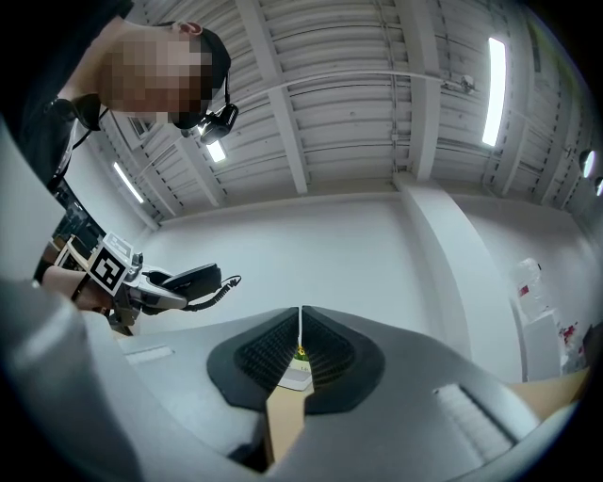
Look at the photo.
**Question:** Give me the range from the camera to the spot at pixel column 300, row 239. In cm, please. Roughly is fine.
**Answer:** 154 centimetres

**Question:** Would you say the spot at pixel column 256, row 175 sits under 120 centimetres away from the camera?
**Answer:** No

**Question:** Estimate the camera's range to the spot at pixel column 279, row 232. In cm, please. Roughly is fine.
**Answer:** 167 centimetres

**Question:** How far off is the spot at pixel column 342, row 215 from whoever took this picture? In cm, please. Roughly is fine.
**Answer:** 160 centimetres

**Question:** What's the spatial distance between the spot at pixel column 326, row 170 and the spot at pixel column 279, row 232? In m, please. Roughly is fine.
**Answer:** 1.03 metres

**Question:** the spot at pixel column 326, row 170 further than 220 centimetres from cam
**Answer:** No

